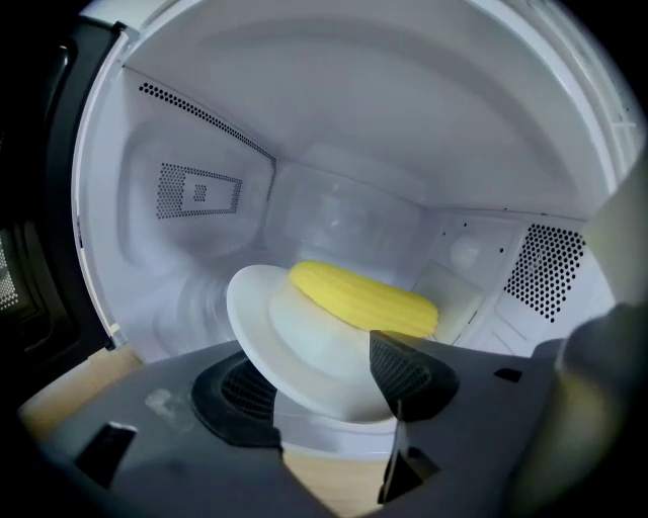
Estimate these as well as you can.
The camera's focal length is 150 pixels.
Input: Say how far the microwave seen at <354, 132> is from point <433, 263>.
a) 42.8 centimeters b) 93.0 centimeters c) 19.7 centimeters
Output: c)
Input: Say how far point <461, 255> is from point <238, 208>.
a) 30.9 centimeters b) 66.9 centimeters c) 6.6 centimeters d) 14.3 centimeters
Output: a)
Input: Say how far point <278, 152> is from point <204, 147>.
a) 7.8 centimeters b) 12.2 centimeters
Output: b)
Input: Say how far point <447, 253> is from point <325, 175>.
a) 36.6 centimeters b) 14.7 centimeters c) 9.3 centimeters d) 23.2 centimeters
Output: d)
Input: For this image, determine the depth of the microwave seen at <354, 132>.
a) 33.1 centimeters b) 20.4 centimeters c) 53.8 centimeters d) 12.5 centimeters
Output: d)
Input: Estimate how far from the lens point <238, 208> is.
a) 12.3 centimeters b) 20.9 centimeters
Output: b)
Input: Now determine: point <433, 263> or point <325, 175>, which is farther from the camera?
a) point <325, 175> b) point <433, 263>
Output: a)
